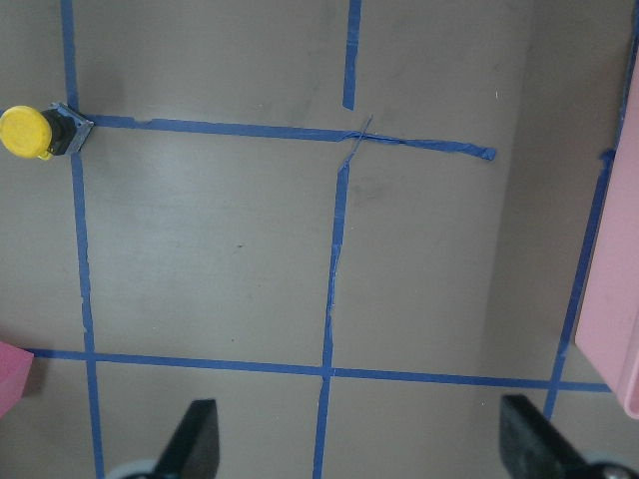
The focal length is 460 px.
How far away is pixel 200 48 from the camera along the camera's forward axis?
39.4 centimetres

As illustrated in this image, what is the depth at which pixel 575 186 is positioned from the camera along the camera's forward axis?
0.422 meters

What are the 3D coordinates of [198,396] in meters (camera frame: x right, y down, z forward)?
(-0.128, 0.163, 0.485)

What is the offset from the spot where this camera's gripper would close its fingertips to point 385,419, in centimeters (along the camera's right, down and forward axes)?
(5.7, 13.1, 32.9)

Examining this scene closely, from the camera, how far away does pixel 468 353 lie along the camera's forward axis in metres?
0.468

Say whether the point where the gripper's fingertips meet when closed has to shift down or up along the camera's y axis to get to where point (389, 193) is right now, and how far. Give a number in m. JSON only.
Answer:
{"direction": "up", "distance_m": 0.102}

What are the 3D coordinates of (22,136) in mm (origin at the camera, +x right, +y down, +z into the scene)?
(-221, -78, 342)

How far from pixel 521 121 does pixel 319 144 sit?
179 millimetres

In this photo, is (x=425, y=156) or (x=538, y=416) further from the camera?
(x=425, y=156)

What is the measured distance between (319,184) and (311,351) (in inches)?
6.72

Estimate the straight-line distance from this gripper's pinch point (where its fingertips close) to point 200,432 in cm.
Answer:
5.7

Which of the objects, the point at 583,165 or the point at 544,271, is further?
the point at 544,271

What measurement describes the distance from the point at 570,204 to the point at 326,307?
0.811 feet

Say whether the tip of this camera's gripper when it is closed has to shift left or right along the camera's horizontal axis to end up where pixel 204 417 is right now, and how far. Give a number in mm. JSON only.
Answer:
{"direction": "left", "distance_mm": 46}

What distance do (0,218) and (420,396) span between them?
448 mm

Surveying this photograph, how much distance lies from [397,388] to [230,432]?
185mm

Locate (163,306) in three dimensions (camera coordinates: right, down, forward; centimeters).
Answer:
(-15.6, 6.5, 45.8)

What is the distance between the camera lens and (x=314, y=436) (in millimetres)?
496

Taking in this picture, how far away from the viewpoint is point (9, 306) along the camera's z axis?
1.510 ft

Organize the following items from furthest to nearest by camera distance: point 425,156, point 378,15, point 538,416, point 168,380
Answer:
point 168,380 > point 425,156 > point 378,15 > point 538,416

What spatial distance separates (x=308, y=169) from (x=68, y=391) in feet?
1.129

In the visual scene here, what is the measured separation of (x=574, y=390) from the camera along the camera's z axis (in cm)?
47.8

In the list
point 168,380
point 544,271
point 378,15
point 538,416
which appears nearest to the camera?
point 538,416

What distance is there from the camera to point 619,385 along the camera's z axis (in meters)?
0.379

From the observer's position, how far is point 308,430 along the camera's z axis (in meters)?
0.495

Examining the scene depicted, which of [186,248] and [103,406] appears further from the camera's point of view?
[103,406]

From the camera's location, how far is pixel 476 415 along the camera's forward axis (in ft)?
1.598
